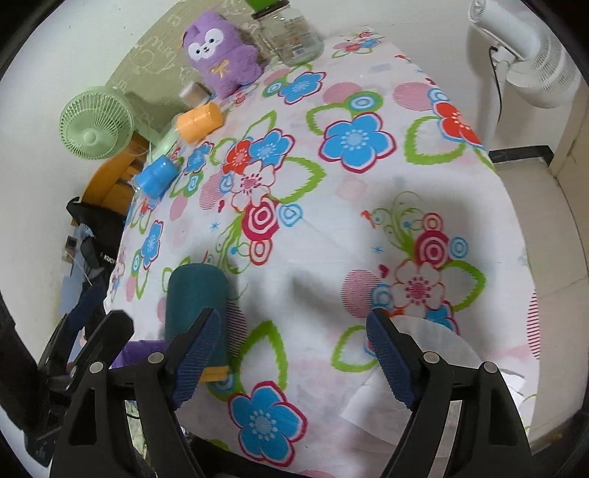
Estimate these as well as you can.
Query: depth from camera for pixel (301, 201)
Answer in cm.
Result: 21.7 cm.
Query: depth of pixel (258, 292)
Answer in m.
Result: 0.210 m.
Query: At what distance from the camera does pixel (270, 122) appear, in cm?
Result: 28.9 cm.
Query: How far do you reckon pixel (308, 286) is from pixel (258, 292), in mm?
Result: 51 mm.
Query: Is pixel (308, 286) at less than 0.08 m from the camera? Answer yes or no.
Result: No.
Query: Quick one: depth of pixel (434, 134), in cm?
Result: 16.7 cm.
